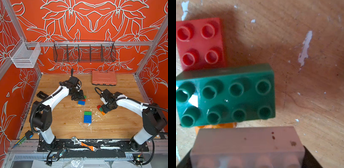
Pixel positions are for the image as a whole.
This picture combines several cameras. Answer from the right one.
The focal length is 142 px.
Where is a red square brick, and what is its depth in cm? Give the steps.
Location: (199, 43)
Edge pixels: (177, 46), (223, 42)
Size in pixels = √((223 − 177)² + (46 − 42)²) = 46 px
True size ≈ 3.2 cm
Distance from the camera = focal length × true size / size in pixels = 142 × 3.2 / 46 = 9.9 cm
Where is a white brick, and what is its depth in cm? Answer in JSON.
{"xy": [246, 160], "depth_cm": 7.9}
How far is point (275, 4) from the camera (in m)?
0.113
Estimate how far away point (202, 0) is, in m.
0.110
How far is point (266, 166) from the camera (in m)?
0.078
